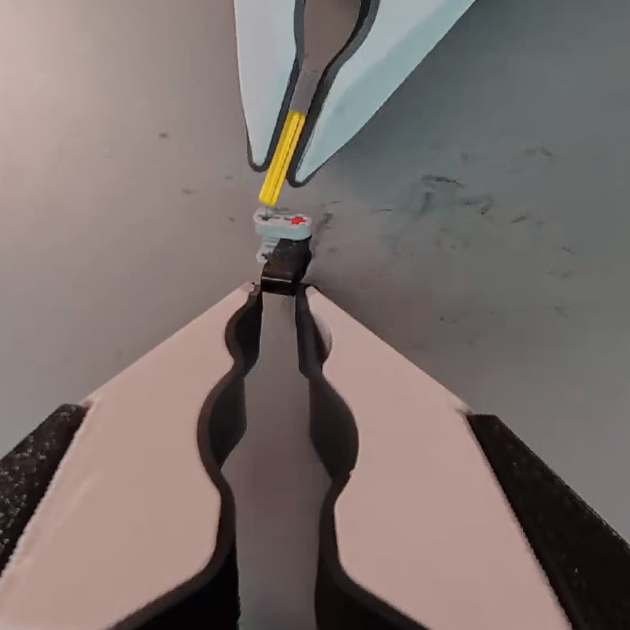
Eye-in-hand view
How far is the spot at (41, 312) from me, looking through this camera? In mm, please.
It's roughly 171mm from the lens.

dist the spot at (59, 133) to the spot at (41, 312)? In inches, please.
Roughly 2.3in.

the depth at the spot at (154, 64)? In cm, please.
The spot at (154, 64) sits about 20.0cm away.

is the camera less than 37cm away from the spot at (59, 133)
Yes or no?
Yes

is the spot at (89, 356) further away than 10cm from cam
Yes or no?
Yes

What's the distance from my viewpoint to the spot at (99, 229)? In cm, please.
Estimated at 18.1cm.

